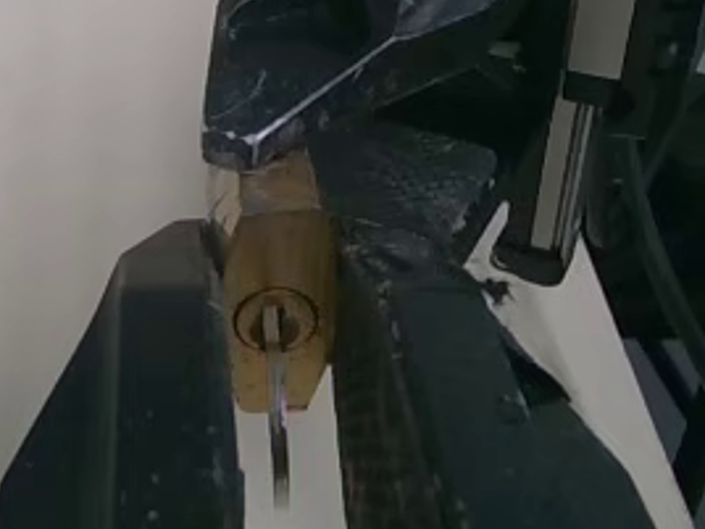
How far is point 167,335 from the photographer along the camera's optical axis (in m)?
0.074

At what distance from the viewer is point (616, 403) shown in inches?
13.45

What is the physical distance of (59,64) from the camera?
0.357m

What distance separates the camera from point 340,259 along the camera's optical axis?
0.091 m

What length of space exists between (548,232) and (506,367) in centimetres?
9.6

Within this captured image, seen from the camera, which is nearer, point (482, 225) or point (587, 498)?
point (587, 498)

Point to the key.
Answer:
[280,446]

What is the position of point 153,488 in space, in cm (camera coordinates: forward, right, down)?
(6.4, -1.2, 1.4)

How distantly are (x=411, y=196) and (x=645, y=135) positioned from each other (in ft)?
0.151

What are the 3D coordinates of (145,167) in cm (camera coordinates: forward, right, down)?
(33.1, -6.7, -3.2)

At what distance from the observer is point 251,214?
9.0cm

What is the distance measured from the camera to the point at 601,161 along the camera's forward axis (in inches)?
6.33

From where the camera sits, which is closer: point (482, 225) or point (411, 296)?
point (411, 296)

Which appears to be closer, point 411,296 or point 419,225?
point 411,296

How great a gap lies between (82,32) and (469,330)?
1.093ft

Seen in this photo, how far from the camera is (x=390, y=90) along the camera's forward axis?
0.102 metres

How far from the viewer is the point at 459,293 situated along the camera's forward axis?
80mm

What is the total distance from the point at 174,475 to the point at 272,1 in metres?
0.053
